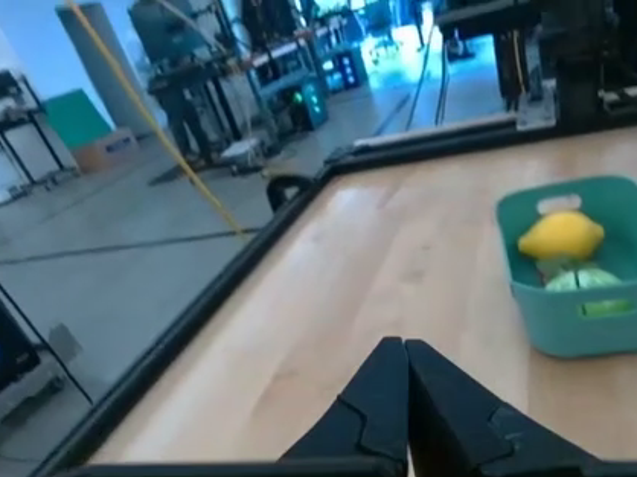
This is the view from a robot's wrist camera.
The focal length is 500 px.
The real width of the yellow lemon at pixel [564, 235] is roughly 3.4 centimeters.
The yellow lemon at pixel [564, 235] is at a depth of 37.1 centimeters.
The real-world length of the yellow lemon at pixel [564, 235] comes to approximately 5.6 centimeters.
